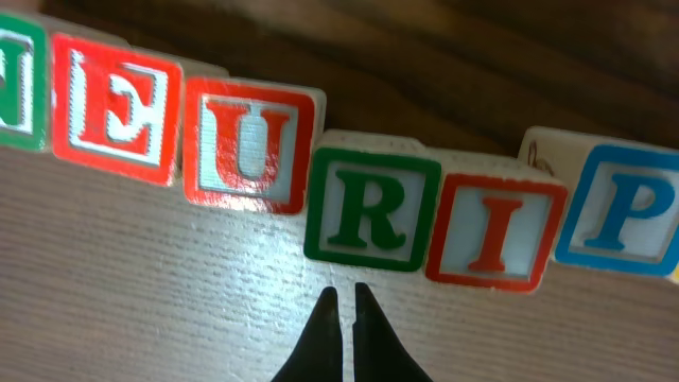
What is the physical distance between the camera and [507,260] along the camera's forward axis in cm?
8.4

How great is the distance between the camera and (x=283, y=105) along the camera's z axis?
77 mm

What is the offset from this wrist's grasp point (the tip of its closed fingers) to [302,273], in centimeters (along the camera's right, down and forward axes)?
(-1.2, -0.5, 2.7)

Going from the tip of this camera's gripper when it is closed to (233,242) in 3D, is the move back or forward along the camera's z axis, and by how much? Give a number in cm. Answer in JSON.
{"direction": "forward", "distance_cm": 2.5}

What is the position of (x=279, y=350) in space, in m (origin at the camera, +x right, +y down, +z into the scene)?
(-0.022, 0.062, 0.132)

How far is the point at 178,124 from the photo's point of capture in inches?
3.11

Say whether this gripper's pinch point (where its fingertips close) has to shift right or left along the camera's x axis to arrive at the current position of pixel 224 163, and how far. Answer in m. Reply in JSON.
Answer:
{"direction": "left", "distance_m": 0.026}

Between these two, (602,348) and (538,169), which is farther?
(602,348)

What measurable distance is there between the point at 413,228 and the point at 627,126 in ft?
0.255

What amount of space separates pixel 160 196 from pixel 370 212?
7.6 cm

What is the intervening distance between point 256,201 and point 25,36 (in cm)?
6.1

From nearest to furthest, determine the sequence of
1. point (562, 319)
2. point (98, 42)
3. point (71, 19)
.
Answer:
point (98, 42), point (71, 19), point (562, 319)

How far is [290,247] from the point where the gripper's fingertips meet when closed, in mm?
33

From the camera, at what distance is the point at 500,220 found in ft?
0.267

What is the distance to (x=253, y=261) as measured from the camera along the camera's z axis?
0.399 feet

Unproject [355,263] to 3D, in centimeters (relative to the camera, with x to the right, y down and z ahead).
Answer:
(0.5, 1.8, 8.6)

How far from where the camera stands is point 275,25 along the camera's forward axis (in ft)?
0.327

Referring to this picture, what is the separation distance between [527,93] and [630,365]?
0.359 feet

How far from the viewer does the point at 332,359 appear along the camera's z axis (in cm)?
6.1

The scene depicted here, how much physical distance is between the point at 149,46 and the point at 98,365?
12.6 centimetres

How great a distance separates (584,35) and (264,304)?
13.3 centimetres

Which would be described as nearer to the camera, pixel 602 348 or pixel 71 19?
pixel 71 19

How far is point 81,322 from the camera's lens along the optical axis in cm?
13.3

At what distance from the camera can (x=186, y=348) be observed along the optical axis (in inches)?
5.26

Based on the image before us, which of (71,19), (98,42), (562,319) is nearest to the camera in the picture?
(98,42)

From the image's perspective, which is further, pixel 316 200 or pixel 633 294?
pixel 633 294

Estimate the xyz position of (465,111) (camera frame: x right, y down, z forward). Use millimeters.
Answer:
(39, -23, 104)
